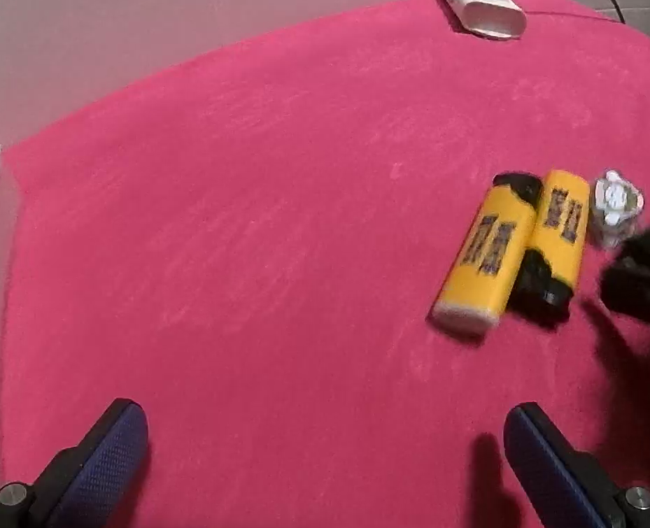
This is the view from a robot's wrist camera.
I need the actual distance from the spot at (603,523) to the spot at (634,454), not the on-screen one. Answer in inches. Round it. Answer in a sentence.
The spot at (603,523) and the spot at (634,454) sit about 3 inches from each other.
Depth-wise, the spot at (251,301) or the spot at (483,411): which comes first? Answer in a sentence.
Of the spot at (251,301) and the spot at (483,411), the camera is closer to the spot at (483,411).
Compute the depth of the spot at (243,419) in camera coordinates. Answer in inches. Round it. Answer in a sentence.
By my estimate, the spot at (243,419) is 5 inches from the camera.
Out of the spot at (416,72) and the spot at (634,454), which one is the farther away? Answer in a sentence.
Between the spot at (416,72) and the spot at (634,454), the greater distance from the camera belongs to the spot at (416,72).
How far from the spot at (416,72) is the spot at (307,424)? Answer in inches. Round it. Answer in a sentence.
The straight-line distance between the spot at (307,424) and the spot at (416,72) is 9 inches.
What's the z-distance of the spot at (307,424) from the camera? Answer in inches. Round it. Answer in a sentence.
Looking through the camera, the spot at (307,424) is about 5 inches away.
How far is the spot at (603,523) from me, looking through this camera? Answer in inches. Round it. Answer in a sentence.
The spot at (603,523) appears at a camera distance of 2 inches.
